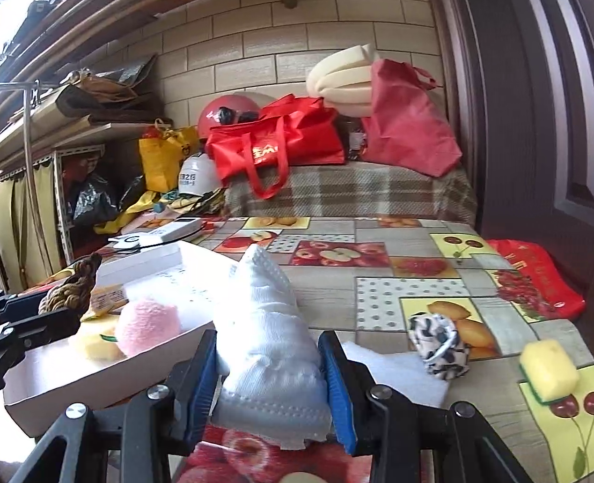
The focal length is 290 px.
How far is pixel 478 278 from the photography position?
368 mm

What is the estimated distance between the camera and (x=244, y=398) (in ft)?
0.269

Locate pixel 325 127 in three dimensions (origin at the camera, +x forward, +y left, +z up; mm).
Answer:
(788, -85, 328)

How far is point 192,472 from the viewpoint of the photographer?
132 mm

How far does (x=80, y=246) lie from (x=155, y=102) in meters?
0.740

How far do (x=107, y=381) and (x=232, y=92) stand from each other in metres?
1.193

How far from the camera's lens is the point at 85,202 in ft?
3.091

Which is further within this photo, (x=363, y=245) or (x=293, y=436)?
(x=363, y=245)

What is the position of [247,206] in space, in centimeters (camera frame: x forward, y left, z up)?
(87.3, 14.9, 10.7)

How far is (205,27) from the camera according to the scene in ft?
3.308

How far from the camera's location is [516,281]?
0.343 m

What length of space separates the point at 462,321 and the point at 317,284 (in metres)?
0.197

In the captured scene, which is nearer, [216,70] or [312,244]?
[312,244]

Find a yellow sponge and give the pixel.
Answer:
[549, 368]

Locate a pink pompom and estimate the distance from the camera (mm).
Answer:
(146, 327), 224 mm

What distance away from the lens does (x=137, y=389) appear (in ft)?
0.635

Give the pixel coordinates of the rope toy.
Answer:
[74,292]

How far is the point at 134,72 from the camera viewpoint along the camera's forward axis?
97.6cm

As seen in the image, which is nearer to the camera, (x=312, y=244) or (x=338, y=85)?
(x=312, y=244)

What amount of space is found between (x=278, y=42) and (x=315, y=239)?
3.049 ft

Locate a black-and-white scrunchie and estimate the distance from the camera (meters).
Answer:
(441, 344), 0.190 meters
